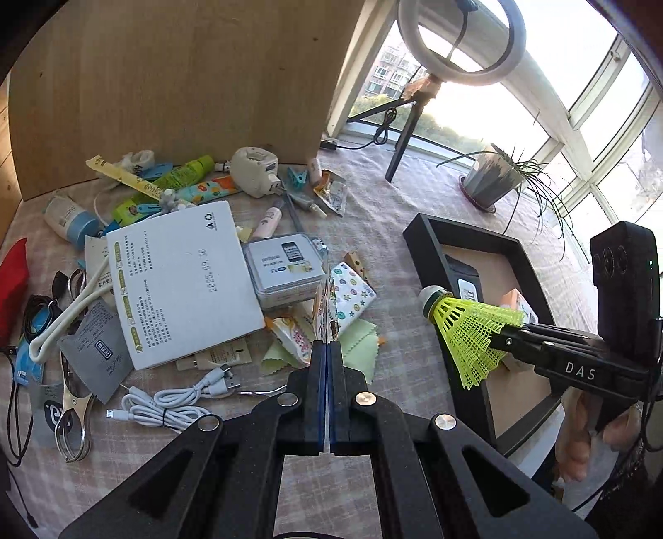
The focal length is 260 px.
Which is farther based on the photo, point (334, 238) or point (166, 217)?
point (334, 238)

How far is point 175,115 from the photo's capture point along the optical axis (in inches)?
9.40

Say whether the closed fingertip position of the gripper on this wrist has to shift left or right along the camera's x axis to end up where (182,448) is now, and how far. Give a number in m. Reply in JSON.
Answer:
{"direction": "left", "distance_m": 0.041}

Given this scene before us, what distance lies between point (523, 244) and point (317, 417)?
2.502 feet

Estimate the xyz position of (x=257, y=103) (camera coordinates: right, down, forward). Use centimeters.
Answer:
(-9.6, -24.2, 27.5)

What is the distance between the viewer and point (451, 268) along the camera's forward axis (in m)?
0.354

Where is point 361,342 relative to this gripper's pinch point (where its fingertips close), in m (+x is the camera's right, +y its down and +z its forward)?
(0.033, 0.027, 0.118)

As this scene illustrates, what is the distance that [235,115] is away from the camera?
27.8 centimetres

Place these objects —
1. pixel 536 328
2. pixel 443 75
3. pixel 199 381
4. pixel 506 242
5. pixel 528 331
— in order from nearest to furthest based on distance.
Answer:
pixel 528 331
pixel 536 328
pixel 199 381
pixel 443 75
pixel 506 242

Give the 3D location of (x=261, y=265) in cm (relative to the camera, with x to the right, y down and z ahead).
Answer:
(-5.9, -1.3, 22.0)

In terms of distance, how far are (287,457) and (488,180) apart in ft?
2.096

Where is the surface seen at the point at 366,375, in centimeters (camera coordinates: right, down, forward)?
(3.7, 9.1, 23.1)

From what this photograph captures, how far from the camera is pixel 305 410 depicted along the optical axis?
77 mm

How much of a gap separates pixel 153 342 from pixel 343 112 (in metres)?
0.480

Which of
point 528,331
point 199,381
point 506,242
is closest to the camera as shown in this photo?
point 528,331

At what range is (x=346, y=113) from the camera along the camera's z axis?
16.76 inches

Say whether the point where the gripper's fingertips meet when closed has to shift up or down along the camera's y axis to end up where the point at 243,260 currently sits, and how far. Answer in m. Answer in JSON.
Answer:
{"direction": "up", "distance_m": 0.052}

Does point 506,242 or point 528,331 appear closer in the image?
point 528,331

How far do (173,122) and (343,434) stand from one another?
38.0 centimetres

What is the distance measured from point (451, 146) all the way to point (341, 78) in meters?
0.438

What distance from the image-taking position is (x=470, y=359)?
14.5 cm

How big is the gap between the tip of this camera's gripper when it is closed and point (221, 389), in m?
0.118

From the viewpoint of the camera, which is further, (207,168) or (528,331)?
(207,168)

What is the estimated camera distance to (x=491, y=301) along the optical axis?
0.376 metres

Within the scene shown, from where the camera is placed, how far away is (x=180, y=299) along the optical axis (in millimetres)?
177

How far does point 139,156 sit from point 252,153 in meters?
0.162

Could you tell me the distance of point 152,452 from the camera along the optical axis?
5.58 inches
